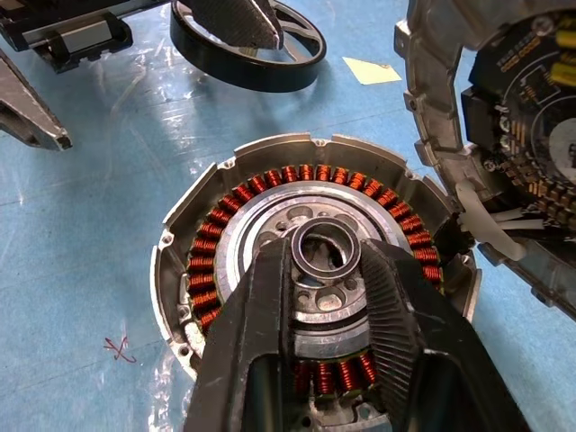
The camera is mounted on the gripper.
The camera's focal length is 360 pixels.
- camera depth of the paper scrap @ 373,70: 21 centimeters
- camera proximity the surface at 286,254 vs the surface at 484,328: The surface at 286,254
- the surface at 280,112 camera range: 18 centimeters
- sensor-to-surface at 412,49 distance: 8 centimeters
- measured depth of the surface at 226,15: 14 centimeters
